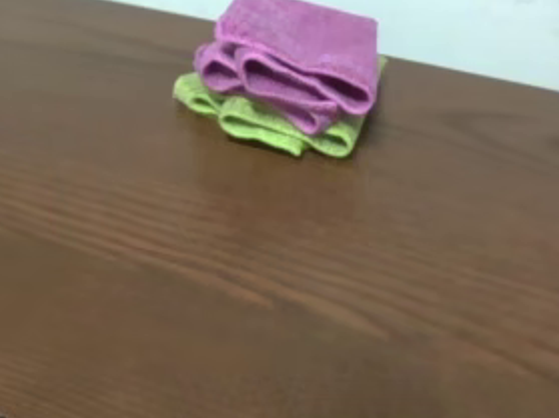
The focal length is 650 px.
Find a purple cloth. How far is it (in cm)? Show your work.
Pixel: (293, 59)
Opposite edges: (214, 43), (374, 85)
Size in the image = √((374 − 214)² + (85 − 43)²) = 165 px
Real size ≈ 10.7 cm
Depth = focal length × real size ÷ size in the image = 650 × 10.7 ÷ 165 = 42.2 cm
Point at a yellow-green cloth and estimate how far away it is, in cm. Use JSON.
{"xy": [249, 121], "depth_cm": 44.1}
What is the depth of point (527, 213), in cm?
43.0
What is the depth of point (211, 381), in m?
0.297
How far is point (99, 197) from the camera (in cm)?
40.0
